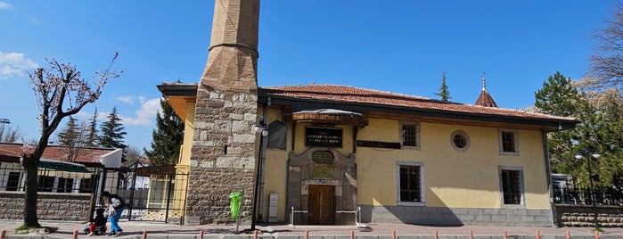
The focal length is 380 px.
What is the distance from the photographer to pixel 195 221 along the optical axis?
38.5 feet

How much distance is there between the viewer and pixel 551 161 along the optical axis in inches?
1024

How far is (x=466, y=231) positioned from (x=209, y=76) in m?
9.92

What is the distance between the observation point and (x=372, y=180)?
14039 millimetres

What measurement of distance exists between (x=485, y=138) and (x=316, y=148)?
7008 millimetres

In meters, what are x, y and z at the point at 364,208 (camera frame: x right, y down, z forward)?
(1.88, 3.17, 13.73)

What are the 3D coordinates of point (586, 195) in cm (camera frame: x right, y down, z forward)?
(1163, 323, 1627)

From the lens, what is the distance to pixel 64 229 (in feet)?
32.7

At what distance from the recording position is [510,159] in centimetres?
1542

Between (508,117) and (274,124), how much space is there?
899 cm

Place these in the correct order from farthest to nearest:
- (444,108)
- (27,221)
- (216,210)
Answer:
(444,108), (216,210), (27,221)

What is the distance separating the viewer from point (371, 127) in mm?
14492

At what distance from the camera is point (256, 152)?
13.0 m

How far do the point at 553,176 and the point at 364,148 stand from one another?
14.7 meters

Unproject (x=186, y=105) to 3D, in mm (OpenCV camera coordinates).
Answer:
(-4752, -526, 14617)

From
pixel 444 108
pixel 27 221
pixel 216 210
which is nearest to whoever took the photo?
pixel 27 221

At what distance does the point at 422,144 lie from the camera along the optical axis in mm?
14812

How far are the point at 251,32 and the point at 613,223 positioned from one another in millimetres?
16176

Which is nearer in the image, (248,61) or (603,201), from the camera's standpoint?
(248,61)

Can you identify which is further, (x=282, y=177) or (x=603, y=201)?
(x=603, y=201)

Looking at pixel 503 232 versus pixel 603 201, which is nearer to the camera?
pixel 503 232

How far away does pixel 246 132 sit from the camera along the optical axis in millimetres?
12688

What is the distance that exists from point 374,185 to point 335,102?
3387 millimetres
